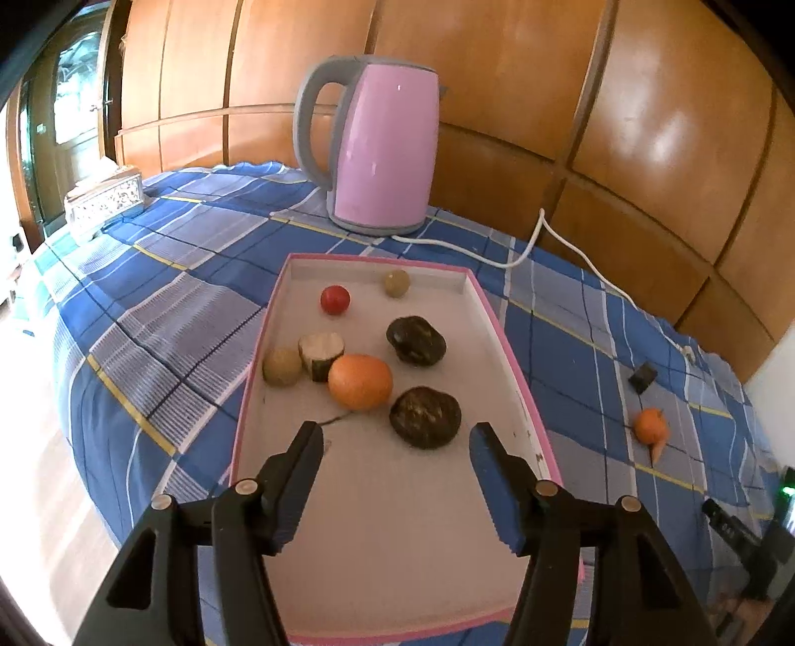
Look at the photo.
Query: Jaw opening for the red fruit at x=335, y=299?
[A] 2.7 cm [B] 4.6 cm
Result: A
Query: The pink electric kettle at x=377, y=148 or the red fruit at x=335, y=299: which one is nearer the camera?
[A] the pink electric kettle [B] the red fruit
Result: B
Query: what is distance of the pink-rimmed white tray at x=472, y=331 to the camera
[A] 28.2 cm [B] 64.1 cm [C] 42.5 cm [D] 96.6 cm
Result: A
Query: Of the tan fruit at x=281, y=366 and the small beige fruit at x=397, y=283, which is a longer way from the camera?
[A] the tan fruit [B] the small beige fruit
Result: B
